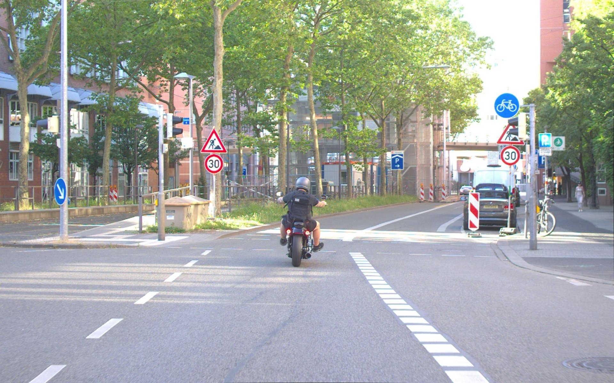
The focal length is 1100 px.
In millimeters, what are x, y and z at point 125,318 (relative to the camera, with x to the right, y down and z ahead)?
(-1895, 1370, 11557)

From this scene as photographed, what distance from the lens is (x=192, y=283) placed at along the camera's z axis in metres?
15.8

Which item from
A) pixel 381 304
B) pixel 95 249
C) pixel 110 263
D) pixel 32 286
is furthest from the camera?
pixel 95 249

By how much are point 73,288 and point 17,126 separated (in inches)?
2576

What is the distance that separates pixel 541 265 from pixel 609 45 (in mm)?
25597

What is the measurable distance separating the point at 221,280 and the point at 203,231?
13.3m

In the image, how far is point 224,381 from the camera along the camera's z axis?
8047mm

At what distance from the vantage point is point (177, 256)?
21407mm

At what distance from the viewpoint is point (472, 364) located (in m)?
8.72

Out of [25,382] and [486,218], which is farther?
[486,218]

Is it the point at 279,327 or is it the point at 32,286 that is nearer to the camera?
the point at 279,327

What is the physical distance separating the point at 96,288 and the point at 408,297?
4.28 meters

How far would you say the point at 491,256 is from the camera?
23.1m

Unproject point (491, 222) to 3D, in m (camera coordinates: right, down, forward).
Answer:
(6.17, 1.15, 36.21)

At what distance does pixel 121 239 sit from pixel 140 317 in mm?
15565

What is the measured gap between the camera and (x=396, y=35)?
184 ft

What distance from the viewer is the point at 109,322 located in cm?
1120

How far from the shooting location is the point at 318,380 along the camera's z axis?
26.3 feet

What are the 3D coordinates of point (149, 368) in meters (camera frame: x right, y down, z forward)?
(-1.21, 1.40, 8.53)

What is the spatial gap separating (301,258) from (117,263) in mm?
3303

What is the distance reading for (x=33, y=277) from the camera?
1638 centimetres

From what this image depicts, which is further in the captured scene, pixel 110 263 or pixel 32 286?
pixel 110 263

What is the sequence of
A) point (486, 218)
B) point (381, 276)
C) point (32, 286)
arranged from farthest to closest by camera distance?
point (486, 218)
point (381, 276)
point (32, 286)
